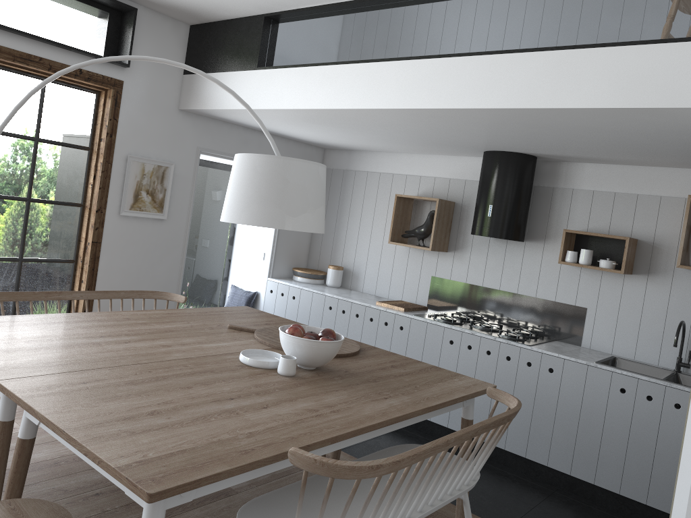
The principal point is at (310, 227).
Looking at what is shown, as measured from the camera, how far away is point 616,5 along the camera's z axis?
2833mm

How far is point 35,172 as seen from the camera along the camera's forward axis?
426 centimetres

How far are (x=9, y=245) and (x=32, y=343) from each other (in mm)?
1907

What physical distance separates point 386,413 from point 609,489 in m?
2.42

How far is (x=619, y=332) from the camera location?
437 cm

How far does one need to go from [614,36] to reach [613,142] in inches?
37.4

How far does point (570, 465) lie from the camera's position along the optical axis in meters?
3.99

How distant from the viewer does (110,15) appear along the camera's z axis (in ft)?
14.8

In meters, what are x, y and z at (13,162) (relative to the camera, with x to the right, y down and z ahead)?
(-2.07, -0.45, 4.14)

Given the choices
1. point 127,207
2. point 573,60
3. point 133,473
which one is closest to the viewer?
point 133,473

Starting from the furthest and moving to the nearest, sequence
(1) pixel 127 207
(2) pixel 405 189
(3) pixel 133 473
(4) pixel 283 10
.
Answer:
(2) pixel 405 189
(1) pixel 127 207
(4) pixel 283 10
(3) pixel 133 473

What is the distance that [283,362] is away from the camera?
8.59 feet

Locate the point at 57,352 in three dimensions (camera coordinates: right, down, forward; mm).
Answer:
(-1057, 524, 2491)

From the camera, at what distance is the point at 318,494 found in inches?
86.3

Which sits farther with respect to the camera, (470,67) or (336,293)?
(336,293)

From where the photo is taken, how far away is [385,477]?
2418 mm

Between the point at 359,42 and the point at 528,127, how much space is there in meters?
1.18

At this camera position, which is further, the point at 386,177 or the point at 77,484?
the point at 386,177

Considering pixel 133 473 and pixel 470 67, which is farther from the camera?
pixel 470 67

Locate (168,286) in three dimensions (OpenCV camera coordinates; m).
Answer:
(-1.21, 0.50, 5.07)

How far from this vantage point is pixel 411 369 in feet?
10.1

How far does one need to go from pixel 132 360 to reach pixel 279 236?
11.6ft

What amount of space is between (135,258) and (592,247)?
356 centimetres
